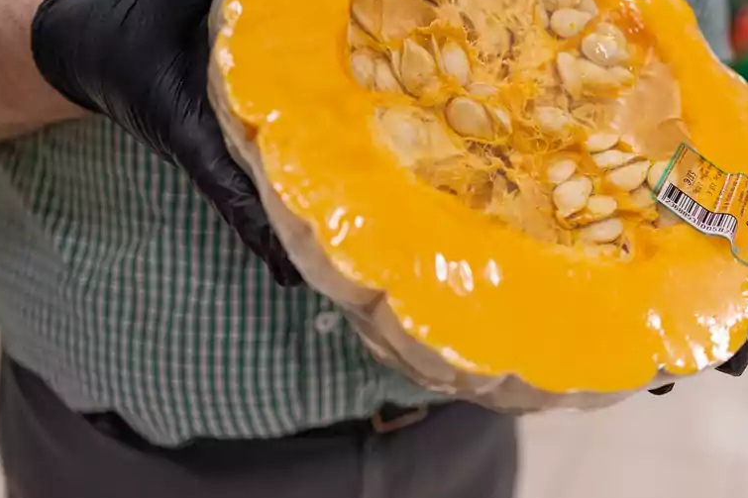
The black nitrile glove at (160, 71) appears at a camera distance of 58.0cm.
